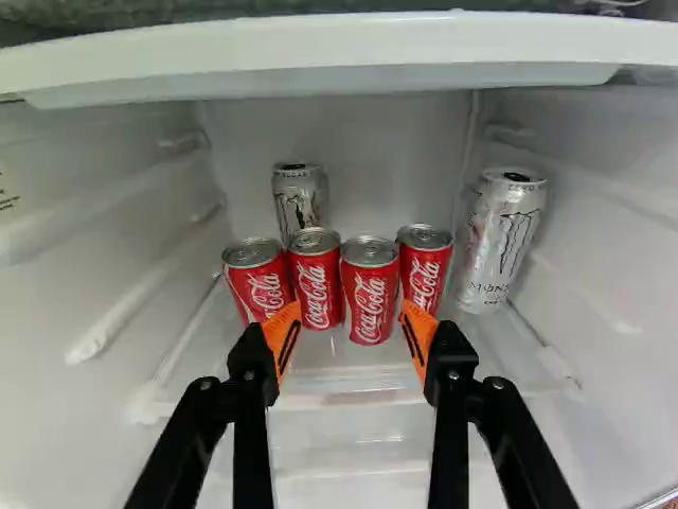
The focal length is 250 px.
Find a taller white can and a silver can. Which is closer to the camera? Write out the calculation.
Taller white can: at (501, 244), depth ≈ 23.9 cm
Silver can: at (300, 202), depth ≈ 28.1 cm
Compare the depths: 23.9 < 28.1
Closer: taller white can
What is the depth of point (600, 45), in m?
0.096
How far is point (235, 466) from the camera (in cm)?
8.5
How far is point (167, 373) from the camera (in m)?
0.248
